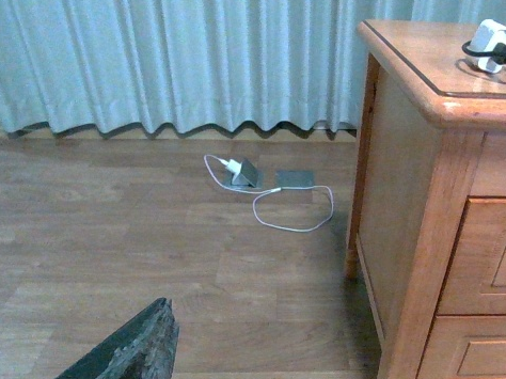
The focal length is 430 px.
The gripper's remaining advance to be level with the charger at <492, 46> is 33.1 centimetres.
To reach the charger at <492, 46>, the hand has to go right.
